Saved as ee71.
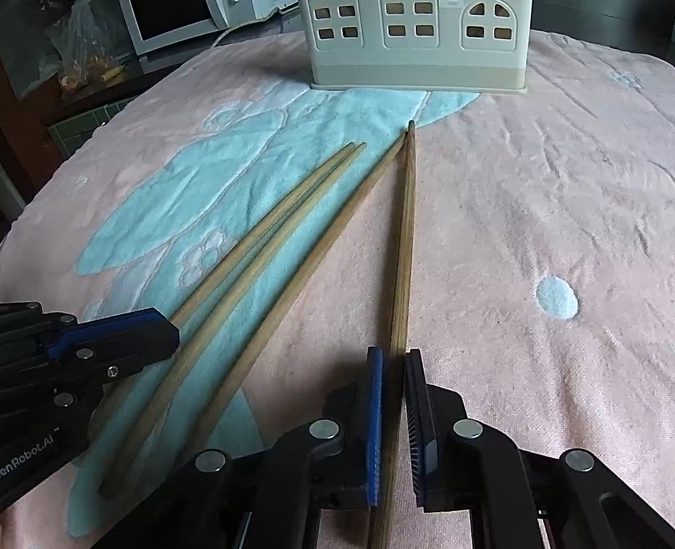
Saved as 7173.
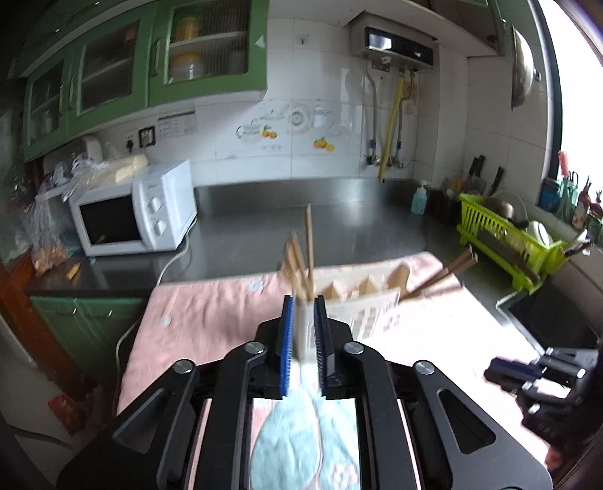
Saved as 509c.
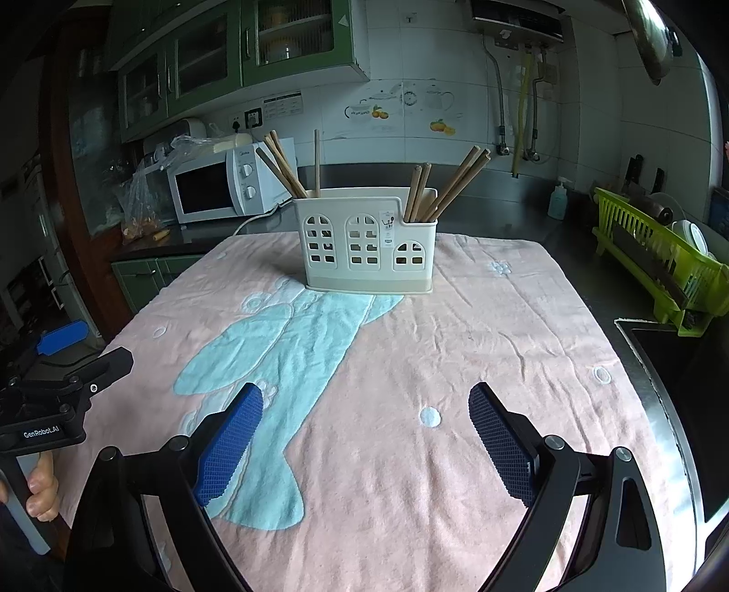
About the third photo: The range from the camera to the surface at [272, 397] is 26.9 centimeters.
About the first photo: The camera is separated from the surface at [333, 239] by 17.7 centimeters.
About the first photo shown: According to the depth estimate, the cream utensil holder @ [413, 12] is 22.2 centimeters from the camera.
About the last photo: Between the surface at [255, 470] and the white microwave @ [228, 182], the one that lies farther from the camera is the white microwave @ [228, 182].
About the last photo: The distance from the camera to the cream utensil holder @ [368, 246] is 37.2 centimeters.
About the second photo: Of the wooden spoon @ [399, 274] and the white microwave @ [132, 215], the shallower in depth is the wooden spoon.
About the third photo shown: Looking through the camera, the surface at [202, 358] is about 31.3 centimeters away.
